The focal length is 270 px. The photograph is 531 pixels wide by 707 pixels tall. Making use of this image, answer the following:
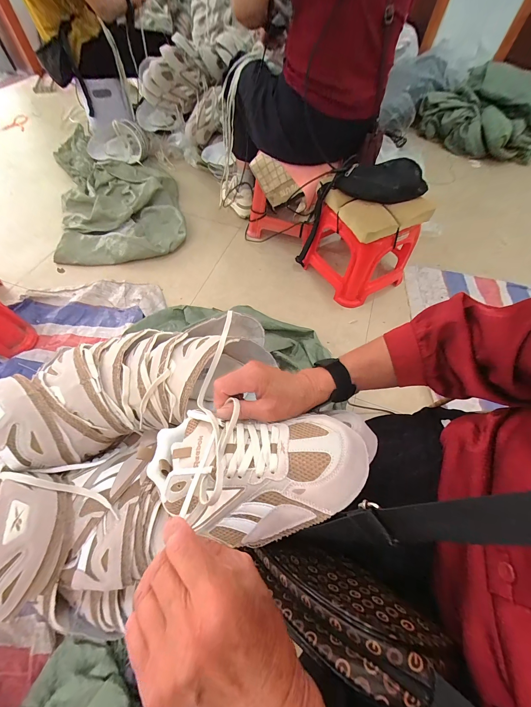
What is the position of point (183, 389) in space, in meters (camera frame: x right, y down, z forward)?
(-0.109, 0.049, 0.357)

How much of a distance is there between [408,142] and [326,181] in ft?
3.353

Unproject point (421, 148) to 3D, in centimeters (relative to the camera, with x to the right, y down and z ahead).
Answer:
(82.7, -108.5, 141.3)

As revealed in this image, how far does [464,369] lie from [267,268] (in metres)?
0.849

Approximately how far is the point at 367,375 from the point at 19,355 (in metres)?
0.956

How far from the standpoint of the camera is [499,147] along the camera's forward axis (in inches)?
55.07

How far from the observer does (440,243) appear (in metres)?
1.168

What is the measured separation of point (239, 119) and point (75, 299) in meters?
0.907

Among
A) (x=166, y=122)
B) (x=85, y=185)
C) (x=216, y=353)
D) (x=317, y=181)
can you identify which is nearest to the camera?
(x=216, y=353)

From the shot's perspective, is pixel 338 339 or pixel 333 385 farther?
pixel 338 339

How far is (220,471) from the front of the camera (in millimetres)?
262

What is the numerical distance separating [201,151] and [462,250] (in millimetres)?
1321

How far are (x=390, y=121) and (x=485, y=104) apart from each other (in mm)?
568

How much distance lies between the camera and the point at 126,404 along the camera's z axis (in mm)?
376

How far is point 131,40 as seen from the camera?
1.410m

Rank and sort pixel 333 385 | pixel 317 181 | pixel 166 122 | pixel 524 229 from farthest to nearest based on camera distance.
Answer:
pixel 166 122
pixel 524 229
pixel 317 181
pixel 333 385

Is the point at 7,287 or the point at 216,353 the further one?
the point at 7,287

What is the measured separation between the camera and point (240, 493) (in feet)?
0.870

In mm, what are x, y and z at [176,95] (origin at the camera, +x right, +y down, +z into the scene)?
(-400, -1163, 1202)

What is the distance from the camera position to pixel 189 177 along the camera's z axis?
4.488ft

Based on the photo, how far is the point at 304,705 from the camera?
0.158 m

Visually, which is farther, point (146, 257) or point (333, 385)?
point (146, 257)

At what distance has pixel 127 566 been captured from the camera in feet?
1.109
